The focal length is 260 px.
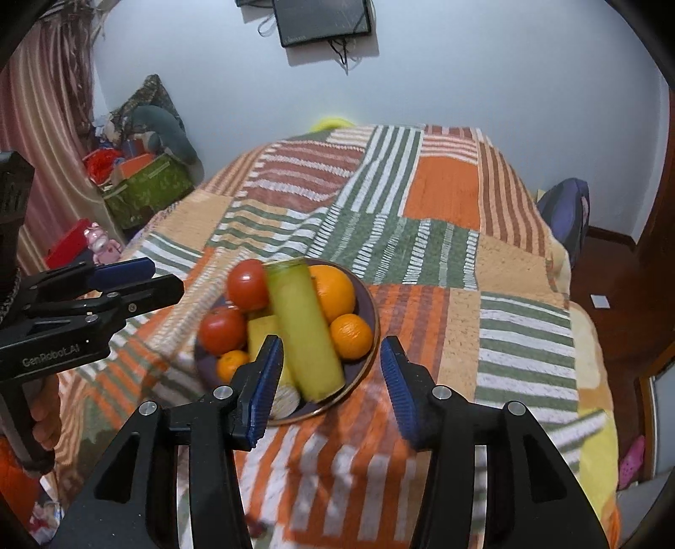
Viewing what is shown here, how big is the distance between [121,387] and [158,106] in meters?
1.581

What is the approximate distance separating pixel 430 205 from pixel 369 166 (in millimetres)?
142

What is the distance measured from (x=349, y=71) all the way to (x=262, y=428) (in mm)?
1252

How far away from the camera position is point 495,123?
0.849m

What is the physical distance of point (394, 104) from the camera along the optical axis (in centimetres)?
94.5

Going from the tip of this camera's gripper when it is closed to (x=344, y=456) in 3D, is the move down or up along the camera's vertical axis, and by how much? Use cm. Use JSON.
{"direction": "down", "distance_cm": 8.7}

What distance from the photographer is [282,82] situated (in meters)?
0.959

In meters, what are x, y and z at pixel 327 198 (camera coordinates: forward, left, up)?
(0.403, 0.003, 0.129)

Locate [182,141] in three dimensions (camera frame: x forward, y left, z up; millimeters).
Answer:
(1170, 843, 795)

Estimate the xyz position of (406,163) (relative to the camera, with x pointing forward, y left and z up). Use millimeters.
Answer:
(420, -138, 208)

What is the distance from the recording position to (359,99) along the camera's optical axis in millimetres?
966

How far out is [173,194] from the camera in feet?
4.292

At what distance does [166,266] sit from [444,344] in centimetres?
40.6

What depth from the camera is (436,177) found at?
38.6 cm

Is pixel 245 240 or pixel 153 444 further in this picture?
pixel 245 240

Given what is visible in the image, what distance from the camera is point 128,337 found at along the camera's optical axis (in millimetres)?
273

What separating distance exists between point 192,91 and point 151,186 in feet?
1.929

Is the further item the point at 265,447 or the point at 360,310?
the point at 360,310

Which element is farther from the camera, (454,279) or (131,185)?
(131,185)

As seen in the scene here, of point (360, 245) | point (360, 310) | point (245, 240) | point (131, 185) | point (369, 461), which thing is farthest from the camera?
point (131, 185)

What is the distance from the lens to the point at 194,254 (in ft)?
1.274

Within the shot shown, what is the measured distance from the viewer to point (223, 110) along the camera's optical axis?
1.099 metres

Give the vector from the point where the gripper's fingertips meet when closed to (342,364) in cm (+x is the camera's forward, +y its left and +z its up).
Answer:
(8.2, -1.0, -3.5)

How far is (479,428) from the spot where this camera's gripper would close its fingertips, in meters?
0.083

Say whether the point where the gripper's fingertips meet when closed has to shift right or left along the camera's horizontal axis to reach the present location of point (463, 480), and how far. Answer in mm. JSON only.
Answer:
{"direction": "right", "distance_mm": 29}

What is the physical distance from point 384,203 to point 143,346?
1.306 feet

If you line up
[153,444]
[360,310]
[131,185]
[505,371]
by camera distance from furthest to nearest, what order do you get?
[131,185]
[360,310]
[505,371]
[153,444]
